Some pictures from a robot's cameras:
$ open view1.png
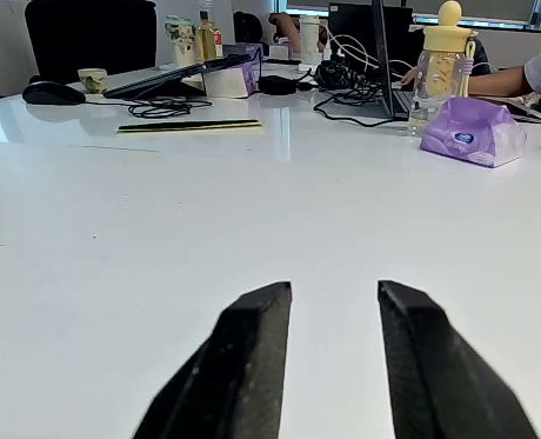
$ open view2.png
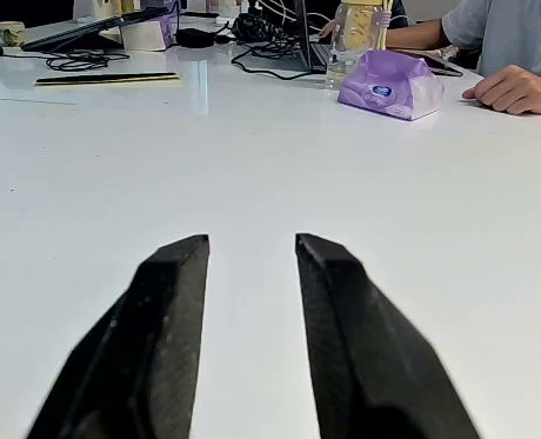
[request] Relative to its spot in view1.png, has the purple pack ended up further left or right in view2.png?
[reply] left
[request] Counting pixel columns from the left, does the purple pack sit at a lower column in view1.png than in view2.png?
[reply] no
